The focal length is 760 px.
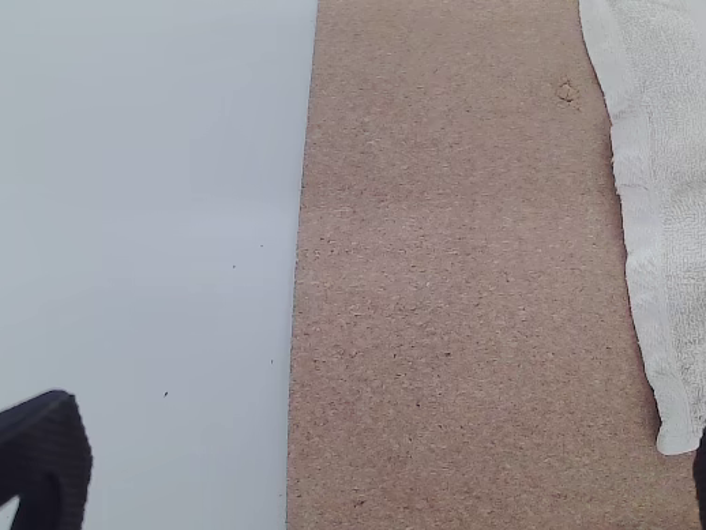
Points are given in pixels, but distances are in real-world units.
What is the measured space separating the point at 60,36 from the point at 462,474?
31.9 cm

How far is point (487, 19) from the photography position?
361 millimetres

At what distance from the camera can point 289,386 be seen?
0.285m

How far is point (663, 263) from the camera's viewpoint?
29.7cm

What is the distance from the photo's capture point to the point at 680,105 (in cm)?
33.3

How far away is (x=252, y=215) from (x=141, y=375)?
0.084 meters

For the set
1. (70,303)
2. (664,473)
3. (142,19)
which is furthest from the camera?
(142,19)

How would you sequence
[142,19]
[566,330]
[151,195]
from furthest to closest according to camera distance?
[142,19] → [151,195] → [566,330]

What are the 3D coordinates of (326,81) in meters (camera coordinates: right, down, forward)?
(-0.013, -0.087, 0.350)

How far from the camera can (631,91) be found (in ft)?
1.106

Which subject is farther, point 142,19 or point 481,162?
point 142,19

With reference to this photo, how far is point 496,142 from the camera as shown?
32.8cm

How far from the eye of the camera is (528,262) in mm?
301

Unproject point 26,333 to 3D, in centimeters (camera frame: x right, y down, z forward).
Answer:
(-14.7, 3.0, 30.4)

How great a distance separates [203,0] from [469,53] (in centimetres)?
14.9

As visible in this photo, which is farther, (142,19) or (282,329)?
(142,19)

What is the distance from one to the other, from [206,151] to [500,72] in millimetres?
144

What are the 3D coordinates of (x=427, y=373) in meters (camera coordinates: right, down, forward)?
(0.028, 0.041, 0.282)

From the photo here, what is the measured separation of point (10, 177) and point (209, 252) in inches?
4.86

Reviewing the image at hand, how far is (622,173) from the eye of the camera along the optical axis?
1.041ft

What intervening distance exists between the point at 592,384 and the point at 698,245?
0.272 ft

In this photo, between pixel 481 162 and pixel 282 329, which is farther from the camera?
pixel 481 162

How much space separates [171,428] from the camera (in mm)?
282
